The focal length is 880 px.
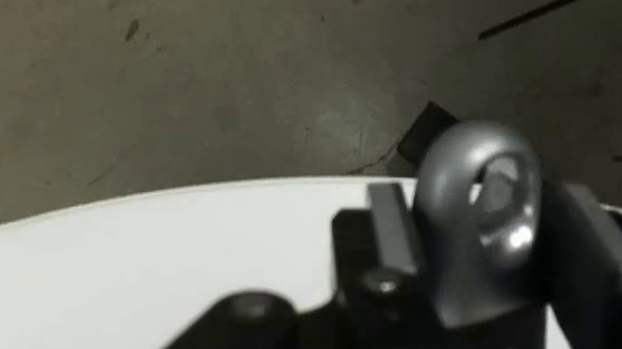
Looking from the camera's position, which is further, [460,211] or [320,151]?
[320,151]

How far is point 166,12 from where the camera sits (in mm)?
1149

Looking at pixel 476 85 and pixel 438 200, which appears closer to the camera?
pixel 438 200

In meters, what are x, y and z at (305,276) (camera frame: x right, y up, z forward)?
(-0.002, -0.037, 0.324)

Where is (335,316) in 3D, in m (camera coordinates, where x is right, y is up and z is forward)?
(0.004, -0.021, 0.130)

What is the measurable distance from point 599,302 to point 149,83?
103.0cm

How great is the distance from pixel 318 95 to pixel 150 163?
0.229 metres

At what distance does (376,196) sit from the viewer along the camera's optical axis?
161mm

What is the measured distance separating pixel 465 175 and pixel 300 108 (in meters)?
0.959

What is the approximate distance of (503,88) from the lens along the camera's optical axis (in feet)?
3.636

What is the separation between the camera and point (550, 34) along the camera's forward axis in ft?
3.681

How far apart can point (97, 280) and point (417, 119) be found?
31.96 inches

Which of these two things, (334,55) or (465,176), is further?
(334,55)

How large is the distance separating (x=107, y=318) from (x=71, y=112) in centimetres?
85.0

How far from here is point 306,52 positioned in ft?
3.703

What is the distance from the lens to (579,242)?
15.2cm

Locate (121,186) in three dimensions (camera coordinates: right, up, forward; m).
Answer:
(-0.237, -0.015, 1.107)

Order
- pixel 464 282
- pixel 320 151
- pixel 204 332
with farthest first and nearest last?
pixel 320 151, pixel 464 282, pixel 204 332

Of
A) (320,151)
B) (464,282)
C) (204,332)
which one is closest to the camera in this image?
(204,332)

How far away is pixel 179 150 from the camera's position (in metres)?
1.112

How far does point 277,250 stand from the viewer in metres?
0.326

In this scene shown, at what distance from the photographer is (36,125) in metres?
1.128

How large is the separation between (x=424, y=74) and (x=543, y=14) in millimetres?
176
